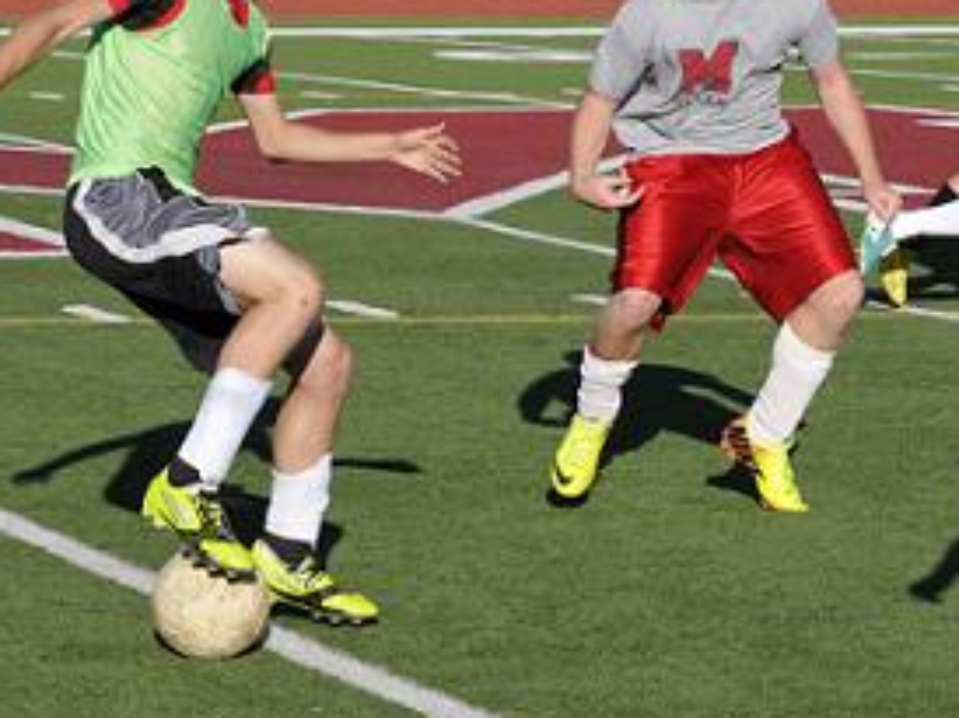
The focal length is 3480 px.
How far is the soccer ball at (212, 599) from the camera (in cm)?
812.5
